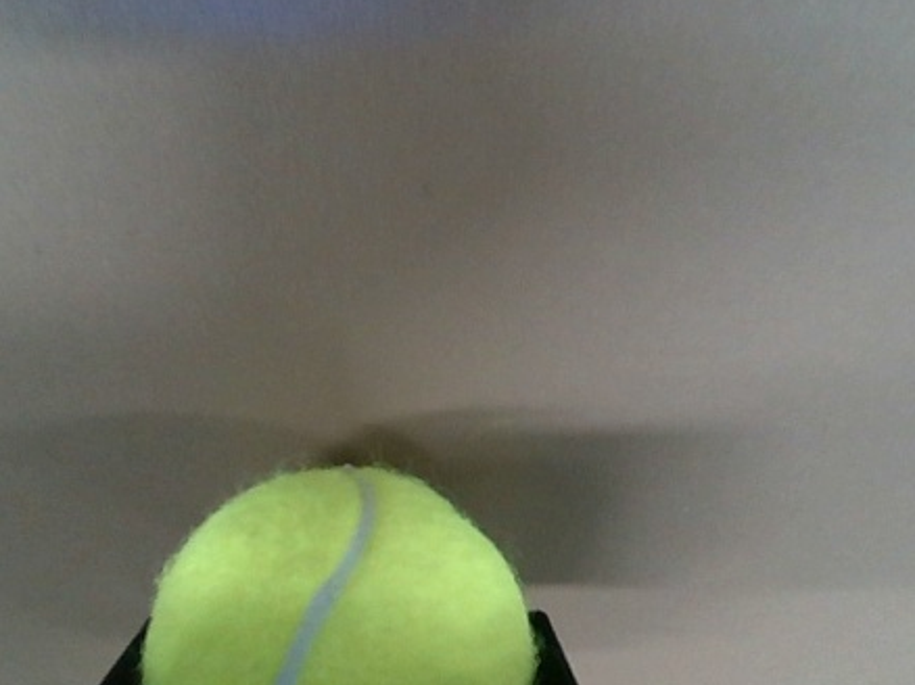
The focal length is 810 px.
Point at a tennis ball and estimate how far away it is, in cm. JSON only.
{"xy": [339, 652], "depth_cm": 11.5}
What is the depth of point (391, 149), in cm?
12.0
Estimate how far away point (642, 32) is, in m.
0.108
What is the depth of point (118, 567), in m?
0.177
